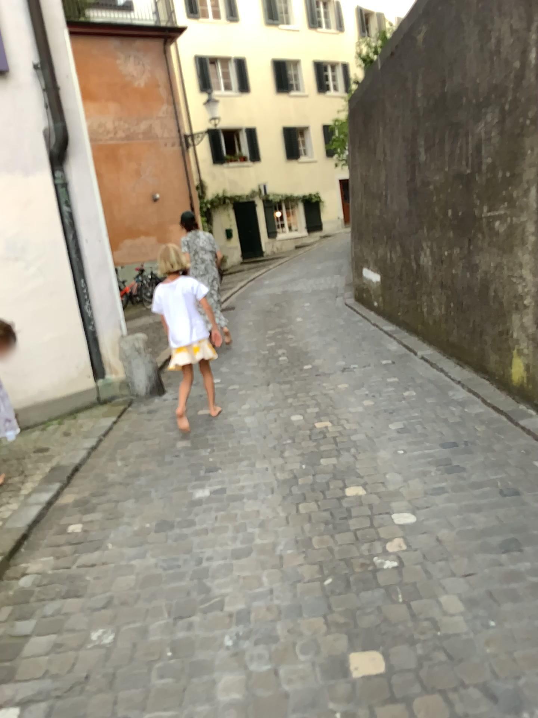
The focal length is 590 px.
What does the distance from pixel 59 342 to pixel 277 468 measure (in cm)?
232

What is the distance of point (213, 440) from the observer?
3.85 meters

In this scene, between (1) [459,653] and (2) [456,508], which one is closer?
(1) [459,653]

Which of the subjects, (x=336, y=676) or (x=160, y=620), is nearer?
(x=336, y=676)

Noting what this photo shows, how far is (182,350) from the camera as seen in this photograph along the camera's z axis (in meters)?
4.16

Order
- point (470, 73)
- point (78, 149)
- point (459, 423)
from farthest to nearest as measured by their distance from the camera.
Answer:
1. point (78, 149)
2. point (470, 73)
3. point (459, 423)

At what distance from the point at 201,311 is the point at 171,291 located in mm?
256

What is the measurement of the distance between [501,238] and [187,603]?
3040mm

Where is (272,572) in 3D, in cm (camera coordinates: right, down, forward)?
(1, 87, 237)

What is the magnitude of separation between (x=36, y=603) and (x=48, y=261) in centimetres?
293

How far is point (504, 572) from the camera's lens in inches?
86.3

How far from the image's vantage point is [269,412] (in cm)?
425

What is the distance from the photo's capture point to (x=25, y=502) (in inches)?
124

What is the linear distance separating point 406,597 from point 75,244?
388 cm

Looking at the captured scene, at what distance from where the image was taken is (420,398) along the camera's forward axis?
165 inches

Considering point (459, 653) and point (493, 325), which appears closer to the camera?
point (459, 653)

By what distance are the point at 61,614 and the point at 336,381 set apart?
9.67 ft

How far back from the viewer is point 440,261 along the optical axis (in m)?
4.99

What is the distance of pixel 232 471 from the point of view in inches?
132

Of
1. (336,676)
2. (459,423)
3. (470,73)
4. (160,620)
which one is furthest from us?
(470,73)

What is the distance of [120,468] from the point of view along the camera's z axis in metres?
3.54

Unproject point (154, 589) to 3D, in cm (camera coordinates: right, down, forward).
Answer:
(-46, 93, 235)

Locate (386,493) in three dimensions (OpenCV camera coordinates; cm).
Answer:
(57, 67, 289)
